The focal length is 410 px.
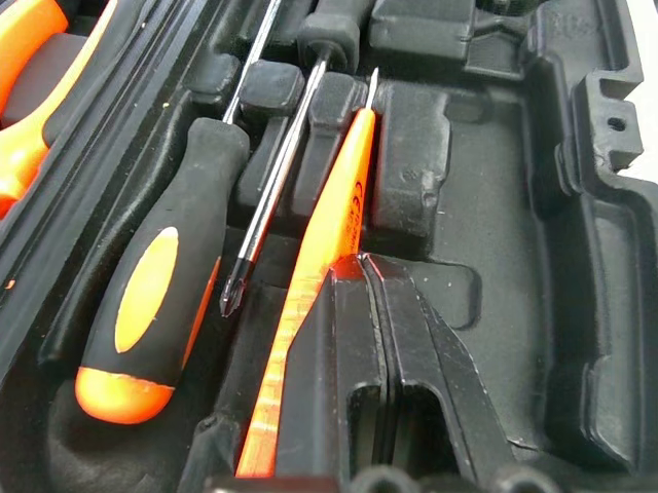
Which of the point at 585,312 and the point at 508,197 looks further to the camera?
the point at 508,197

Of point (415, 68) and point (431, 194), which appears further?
point (415, 68)

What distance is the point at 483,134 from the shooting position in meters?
0.140

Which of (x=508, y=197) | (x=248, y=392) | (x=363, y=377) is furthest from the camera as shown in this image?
(x=508, y=197)

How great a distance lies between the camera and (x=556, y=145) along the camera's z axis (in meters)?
0.121

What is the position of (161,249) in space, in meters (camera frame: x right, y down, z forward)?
(-0.041, 0.001, 0.099)

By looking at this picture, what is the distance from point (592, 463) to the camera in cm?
8.7

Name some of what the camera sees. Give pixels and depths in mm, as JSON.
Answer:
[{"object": "slim orange driver", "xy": [320, 267], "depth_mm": 122}]

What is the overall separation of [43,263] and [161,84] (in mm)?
62

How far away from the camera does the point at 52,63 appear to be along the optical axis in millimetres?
140

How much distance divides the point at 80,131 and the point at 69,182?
0.016 meters

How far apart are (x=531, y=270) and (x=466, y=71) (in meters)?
0.075

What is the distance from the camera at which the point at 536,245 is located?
0.401 feet

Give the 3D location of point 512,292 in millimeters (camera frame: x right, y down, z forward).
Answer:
(53, 13, 116)

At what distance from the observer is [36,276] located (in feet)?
0.315

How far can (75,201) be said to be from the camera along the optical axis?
0.105 metres

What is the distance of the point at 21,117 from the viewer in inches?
5.04
